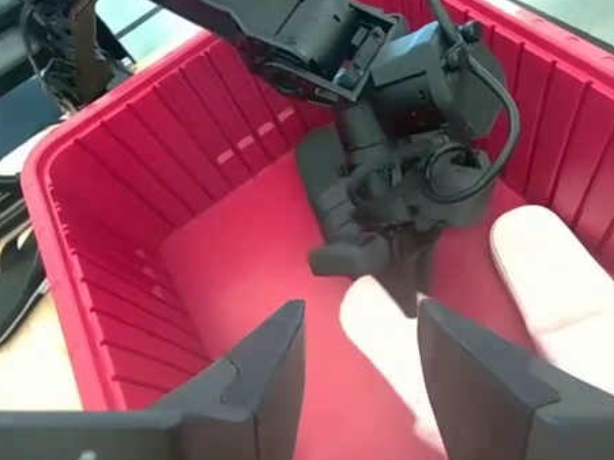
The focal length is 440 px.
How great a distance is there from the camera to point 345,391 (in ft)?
1.437

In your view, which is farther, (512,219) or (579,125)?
(512,219)

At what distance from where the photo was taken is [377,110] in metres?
0.301

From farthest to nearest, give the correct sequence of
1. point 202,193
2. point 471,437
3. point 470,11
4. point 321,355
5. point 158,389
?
point 202,193 → point 321,355 → point 470,11 → point 158,389 → point 471,437

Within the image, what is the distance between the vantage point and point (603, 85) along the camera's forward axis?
1.006ft

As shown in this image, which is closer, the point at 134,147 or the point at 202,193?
the point at 134,147

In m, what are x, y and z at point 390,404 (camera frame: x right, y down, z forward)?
(0.081, 0.169, 0.419)

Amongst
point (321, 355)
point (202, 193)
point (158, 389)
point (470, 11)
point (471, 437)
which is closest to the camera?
point (471, 437)

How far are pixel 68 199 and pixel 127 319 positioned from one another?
0.163 m

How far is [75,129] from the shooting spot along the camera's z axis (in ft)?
1.492

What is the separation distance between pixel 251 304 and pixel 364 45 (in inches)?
12.67

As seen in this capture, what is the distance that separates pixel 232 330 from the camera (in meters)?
0.510

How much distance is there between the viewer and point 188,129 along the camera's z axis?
528 mm

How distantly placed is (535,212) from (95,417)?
1.505ft

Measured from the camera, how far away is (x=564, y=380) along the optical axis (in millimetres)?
63

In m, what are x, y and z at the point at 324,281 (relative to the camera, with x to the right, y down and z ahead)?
(0.021, 0.058, 0.503)

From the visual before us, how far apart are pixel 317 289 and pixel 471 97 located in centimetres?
28.9

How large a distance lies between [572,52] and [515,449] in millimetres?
344

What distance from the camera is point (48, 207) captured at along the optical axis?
38.1 centimetres

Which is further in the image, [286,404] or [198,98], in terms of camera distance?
[198,98]

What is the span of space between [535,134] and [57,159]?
0.458m

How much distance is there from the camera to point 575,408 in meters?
0.055

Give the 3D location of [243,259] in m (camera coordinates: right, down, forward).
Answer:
(-0.079, 0.037, 0.553)
